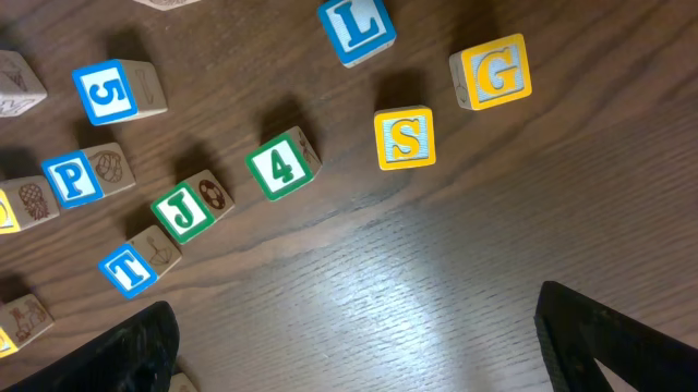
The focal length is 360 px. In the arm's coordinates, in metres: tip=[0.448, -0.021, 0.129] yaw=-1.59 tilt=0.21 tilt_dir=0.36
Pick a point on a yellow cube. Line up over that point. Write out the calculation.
Yellow cube: at (491, 72)
Where the gripper would land: (363, 198)
Offset right in the image ≈ 0.063 m
Offset up in the image ≈ 0.074 m
Image right, in the arm's axes = (cos(yaw), sin(yaw)) = (cos(-1.59), sin(-1.59)) = (-0.019, -1.000)
Image up, in the arm's axes = (-sin(yaw), cos(yaw)) = (1.000, -0.019)
Move = offset right · image right + offset up · image up = 0.063 · (-0.019, -1.000) + 0.074 · (1.000, -0.019) = (0.073, -0.064) m
New position = tip + move = (0.448, -0.021) + (0.073, -0.064) = (0.521, -0.085) m
Length of the move = √(0.073² + (-0.064)²) = 0.097 m
Lined up before moving (within 0.02 m)? 0.097 ≥ 0.02, so no
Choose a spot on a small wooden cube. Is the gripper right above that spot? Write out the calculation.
Small wooden cube: at (23, 92)
Where the gripper would land: (363, 198)
Offset right in the image ≈ -0.202 m
Offset up in the image ≈ 0.065 m
Image right, in the arm's axes = (cos(yaw), sin(yaw)) = (cos(-1.59), sin(-1.59)) = (-0.019, -1.000)
Image up, in the arm's axes = (-sin(yaw), cos(yaw)) = (1.000, -0.019)
Move = offset right · image right + offset up · image up = -0.202 · (-0.019, -1.000) + 0.065 · (1.000, -0.019) = (0.069, 0.201) m
New position = tip + move = (0.448, -0.021) + (0.069, 0.201) = (0.517, 0.180) m
Length of the move = √(0.069² + 0.201²) = 0.213 m
Lined up (within 0.02 m)? 0.213 ≥ 0.02, so no
